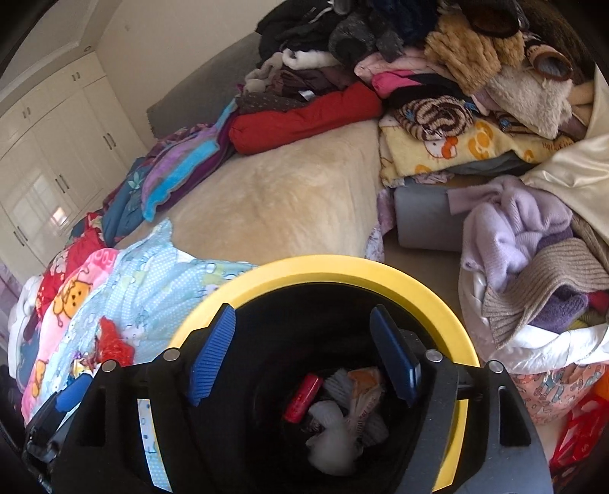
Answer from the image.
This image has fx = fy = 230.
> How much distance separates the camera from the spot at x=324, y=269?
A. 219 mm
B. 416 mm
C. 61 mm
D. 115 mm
A
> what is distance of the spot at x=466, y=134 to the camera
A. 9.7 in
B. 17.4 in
B
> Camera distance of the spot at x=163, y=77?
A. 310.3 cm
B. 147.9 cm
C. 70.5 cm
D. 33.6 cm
B
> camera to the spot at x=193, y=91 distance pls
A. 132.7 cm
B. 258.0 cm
A
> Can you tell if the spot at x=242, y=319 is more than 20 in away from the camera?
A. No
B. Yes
A
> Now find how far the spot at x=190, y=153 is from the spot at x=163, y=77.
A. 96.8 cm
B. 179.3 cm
B
